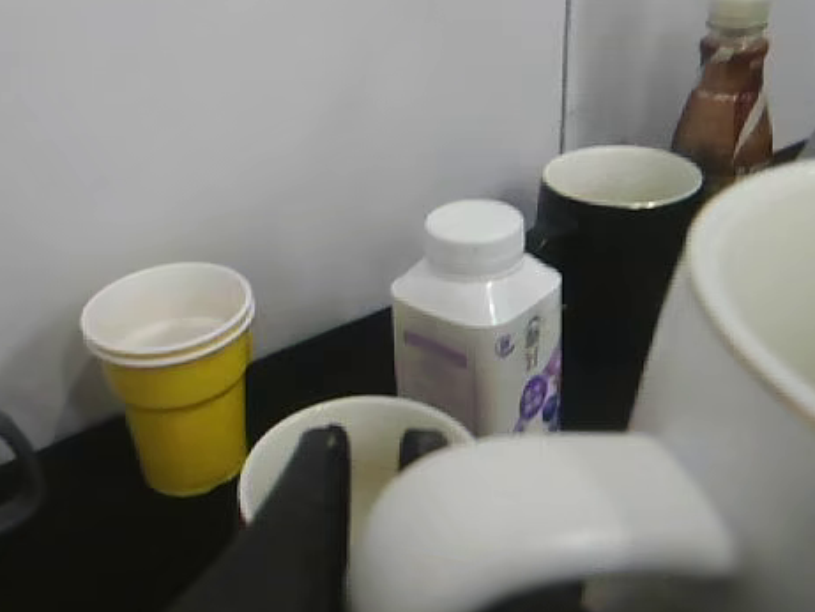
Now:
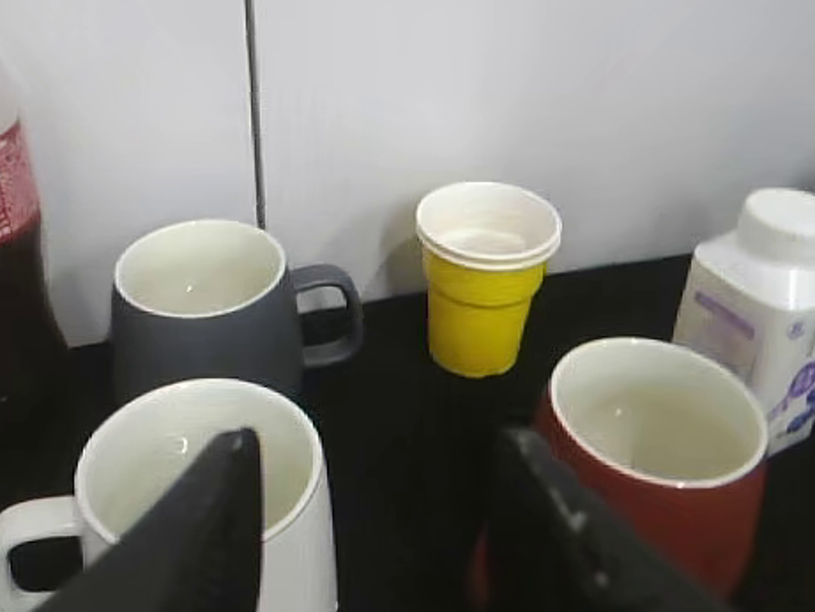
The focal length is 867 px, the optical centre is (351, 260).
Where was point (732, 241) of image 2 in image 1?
[424, 268]
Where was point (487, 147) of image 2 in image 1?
[161, 228]
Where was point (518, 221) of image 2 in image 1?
[204, 300]
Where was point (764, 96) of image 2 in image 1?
[440, 122]
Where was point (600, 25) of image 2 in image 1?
[248, 75]
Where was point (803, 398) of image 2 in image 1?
[539, 418]
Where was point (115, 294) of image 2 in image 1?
out of view
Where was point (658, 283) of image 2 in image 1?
[388, 334]
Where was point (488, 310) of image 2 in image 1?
[194, 410]
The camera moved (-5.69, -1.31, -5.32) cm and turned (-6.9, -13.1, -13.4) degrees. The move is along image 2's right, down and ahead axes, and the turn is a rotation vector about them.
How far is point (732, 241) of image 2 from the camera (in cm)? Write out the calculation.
In image 1: (424, 268)
Lens distortion: small
With the camera's turn undone = (424, 268) rotated by (6.9, 13.1, 13.4) degrees = (639, 203)
Parallax in x = 639 − 732 = -93 px
Pixels from centre = 639 − 351 = 288 px
Depth = (focal length × move right − pixels from centre × move ahead) / parallax = (867 × (-5.69) − 288 × (-5.32)) / (-93) = (-4933.23 − (-1532.16)) / (-93) = -3401.07 / (-93) = 36.6 cm
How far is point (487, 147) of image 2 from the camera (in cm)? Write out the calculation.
In image 1: (161, 228)
Lens distortion: small
With the camera's turn undone = (161, 228) rotated by (6.9, 13.1, 13.4) degrees = (384, 105)
Parallax in x = 384 − 487 = -103 px
Pixels from centre = 384 − 351 = 33 px
Depth = (focal length × move right − pixels from centre × move ahead) / parallax = (867 × (-5.69) − 33 × (-5.32)) / (-103) = (-4933.23 − (-175.56)) / (-103) = -4757.67 / (-103) = 46.2 cm
